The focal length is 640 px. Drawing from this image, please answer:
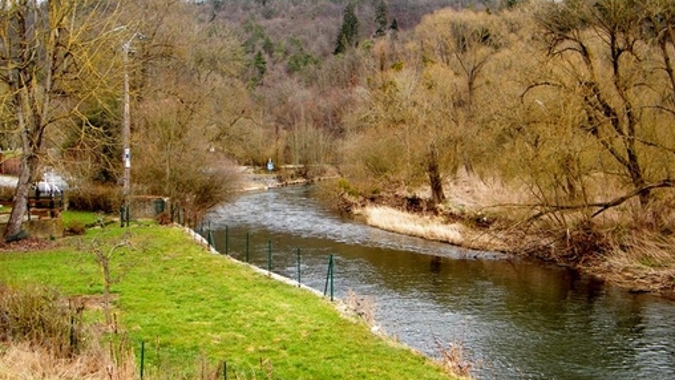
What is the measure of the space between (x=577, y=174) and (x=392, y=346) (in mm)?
14581

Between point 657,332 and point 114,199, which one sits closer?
point 657,332

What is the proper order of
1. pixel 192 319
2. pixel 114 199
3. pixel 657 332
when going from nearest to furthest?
pixel 192 319 < pixel 657 332 < pixel 114 199

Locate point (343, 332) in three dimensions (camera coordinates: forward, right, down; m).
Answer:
(12.08, 0.11, 2.69)

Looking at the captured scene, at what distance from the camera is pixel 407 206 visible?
117 ft

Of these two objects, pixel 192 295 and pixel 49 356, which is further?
pixel 192 295

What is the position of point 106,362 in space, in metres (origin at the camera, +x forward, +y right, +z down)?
(8.16, -2.91, 2.18)

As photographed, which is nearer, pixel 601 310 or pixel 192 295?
pixel 192 295

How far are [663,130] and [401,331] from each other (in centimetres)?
1443

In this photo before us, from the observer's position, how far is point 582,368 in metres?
12.5

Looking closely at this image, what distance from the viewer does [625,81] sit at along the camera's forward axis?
2243cm

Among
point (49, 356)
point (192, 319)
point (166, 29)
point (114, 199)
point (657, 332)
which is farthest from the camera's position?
point (166, 29)

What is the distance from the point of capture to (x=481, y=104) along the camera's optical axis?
117 ft

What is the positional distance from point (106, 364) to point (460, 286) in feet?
43.2

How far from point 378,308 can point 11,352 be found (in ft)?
32.0

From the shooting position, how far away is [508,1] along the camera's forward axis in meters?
66.4

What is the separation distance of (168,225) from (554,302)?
13.7 m

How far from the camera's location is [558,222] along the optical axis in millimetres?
24134

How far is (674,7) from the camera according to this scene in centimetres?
2043

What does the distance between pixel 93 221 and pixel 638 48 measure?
854 inches

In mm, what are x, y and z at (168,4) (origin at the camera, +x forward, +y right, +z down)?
(33531, -8820, -9655)

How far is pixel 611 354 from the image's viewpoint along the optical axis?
43.8 ft

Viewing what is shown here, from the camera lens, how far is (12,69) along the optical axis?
19460mm
